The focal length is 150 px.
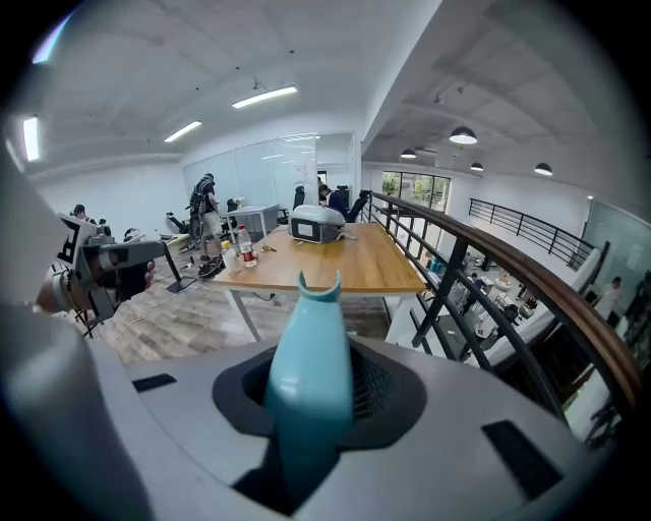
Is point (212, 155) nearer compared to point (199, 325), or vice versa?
point (199, 325)

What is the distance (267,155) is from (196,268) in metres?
3.08

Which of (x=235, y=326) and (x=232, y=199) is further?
(x=232, y=199)

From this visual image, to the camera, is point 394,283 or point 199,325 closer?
point 394,283

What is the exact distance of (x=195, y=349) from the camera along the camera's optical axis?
103.6cm

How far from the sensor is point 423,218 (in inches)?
37.84

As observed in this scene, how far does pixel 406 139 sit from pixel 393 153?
2.302 feet

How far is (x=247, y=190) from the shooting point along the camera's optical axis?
3696mm

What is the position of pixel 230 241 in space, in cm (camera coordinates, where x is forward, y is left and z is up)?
(356.4, 239.6, 42.5)

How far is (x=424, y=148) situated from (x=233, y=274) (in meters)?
6.65

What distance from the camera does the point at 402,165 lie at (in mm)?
5353

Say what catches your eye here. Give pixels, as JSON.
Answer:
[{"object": "teal handle", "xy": [310, 347]}]

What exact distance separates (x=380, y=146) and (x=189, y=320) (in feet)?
23.30

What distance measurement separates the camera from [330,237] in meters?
1.03

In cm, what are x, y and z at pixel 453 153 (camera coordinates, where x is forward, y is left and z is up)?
(391.2, -460.9, 377.4)

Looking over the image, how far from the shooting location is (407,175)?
5691mm

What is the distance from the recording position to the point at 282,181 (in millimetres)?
3569

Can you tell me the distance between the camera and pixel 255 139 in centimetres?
316.0
